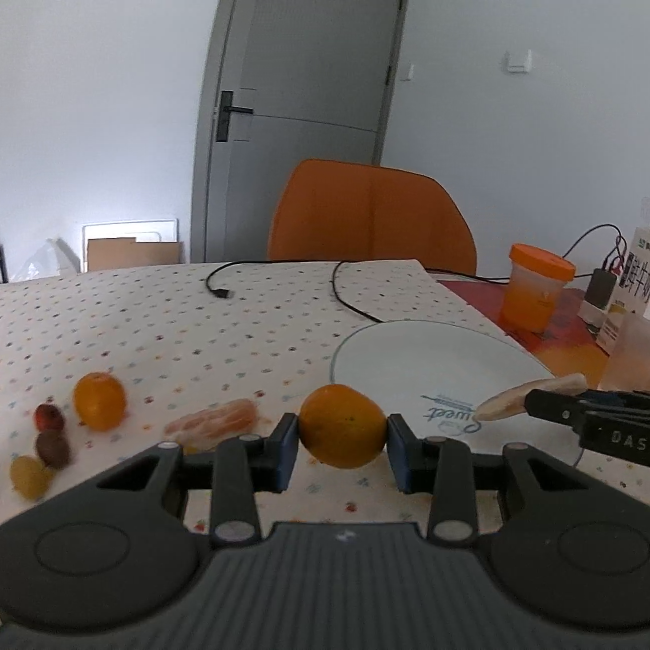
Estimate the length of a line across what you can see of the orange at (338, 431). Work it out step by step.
Physical size ≈ 3.1 cm
Edges: (319, 460), (363, 394)
Size in pixels = sqrt((363 - 319)^2 + (460 - 394)^2) = 79 px
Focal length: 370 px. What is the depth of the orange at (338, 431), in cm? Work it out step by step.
Depth = focal length * physical size / size in pixels = 370 * 3.1 / 79 = 14.5 cm
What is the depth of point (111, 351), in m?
0.293
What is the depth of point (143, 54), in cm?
104.1
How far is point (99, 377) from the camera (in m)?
0.213
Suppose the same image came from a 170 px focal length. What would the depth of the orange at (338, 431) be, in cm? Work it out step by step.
Depth = focal length * physical size / size in pixels = 170 * 3.1 / 79 = 6.7 cm
